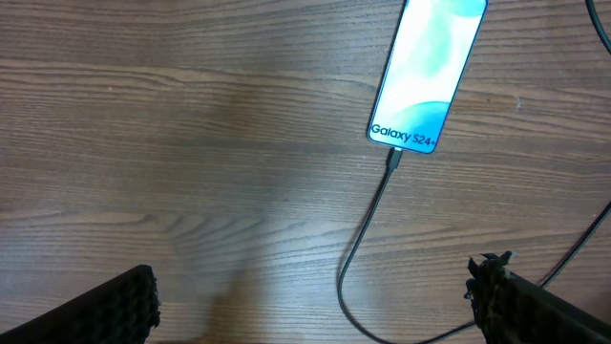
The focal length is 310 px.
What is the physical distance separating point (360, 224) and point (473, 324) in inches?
8.61

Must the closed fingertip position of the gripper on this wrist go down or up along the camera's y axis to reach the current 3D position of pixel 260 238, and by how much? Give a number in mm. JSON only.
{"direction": "down", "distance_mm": 44}

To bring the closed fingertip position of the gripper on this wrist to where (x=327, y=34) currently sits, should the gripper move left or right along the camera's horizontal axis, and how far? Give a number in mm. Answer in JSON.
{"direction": "right", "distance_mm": 22}

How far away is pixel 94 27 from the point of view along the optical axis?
29.7 centimetres

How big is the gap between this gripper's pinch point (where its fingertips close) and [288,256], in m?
0.290

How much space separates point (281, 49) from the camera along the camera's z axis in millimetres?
306

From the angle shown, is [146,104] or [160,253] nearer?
[146,104]

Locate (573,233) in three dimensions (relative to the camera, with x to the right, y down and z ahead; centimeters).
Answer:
(32.4, 7.4, 37.3)

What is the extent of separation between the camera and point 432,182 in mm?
350

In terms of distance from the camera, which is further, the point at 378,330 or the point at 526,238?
the point at 378,330

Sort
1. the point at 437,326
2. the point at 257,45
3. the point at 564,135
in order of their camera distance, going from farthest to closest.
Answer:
the point at 437,326 > the point at 564,135 > the point at 257,45

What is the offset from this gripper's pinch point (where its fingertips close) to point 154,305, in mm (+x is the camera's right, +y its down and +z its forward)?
(-45, 6, -2)

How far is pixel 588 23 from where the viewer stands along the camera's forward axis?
0.995 feet

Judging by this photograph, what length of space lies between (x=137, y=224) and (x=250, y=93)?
0.203m

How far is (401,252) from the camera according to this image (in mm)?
377

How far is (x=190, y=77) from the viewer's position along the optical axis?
1.025 feet

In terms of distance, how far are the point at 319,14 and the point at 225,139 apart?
0.157 metres

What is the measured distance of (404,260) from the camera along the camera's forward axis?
1.248ft

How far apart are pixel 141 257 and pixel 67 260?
92mm

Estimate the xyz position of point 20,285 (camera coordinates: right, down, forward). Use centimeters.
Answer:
(-35.7, 14.0, 38.4)

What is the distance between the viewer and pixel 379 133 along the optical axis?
1.065 ft

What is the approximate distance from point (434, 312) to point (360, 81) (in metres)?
0.312

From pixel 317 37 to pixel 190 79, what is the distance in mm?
134

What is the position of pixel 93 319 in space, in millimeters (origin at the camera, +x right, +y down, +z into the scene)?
(-46, 32, 66)

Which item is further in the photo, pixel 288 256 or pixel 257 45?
pixel 288 256

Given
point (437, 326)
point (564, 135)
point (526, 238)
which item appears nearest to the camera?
point (564, 135)

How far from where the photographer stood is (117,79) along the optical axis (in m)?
0.312
